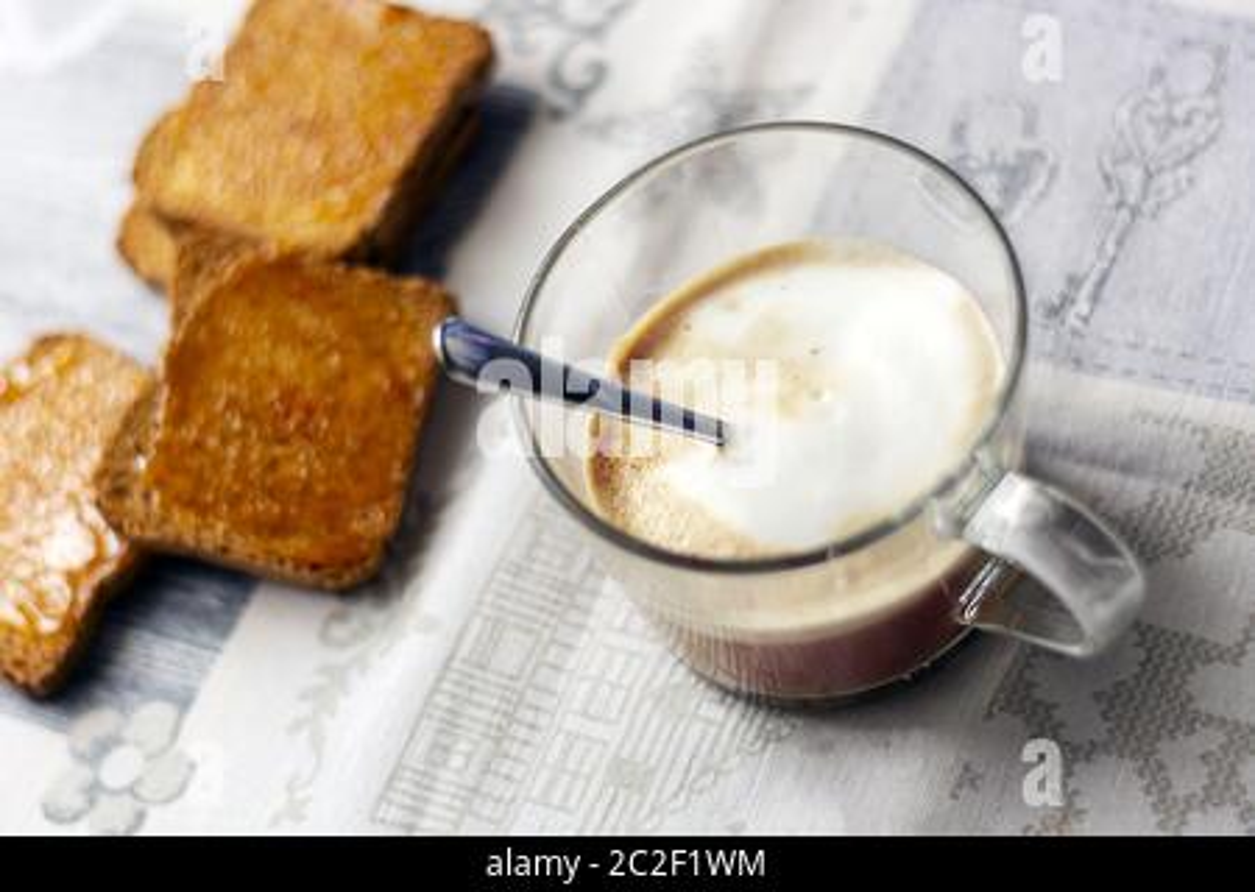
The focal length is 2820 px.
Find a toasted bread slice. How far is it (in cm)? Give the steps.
Position in the image: (283, 422)
Edge pixels: (171, 550), (402, 280)
Size in the image = √((402 − 171)² + (550 − 280)²) = 355 px
Physical size ≈ 7.3 cm
Depth = focal length × physical size / size in the image = 2820 × 7.3 / 355 = 58.0 cm
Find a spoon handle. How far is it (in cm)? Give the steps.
Position in the image: (556, 383)
Edge pixels: (433, 338), (726, 436)
Size in the image = √((726 − 433)² + (436 − 338)²) = 309 px
Physical size ≈ 5.5 cm
Depth = focal length × physical size / size in the image = 2820 × 5.5 / 309 = 50.2 cm
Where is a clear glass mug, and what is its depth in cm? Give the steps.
Position in the image: (899, 558)
Edge pixels: (665, 157), (960, 636)
Size in the image = √((960 − 665)² + (636 − 157)²) = 563 px
Physical size ≈ 10.2 cm
Depth = focal length × physical size / size in the image = 2820 × 10.2 / 563 = 51.1 cm
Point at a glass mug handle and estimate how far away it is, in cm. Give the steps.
Position in the image: (1055, 567)
Edge pixels: (971, 503), (1122, 631)
Size in the image = √((1122 − 971)² + (631 − 503)²) = 198 px
Physical size ≈ 3.3 cm
Depth = focal length × physical size / size in the image = 2820 × 3.3 / 198 = 47.0 cm
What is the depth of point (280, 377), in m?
0.579
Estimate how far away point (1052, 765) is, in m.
0.521
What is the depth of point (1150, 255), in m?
0.565
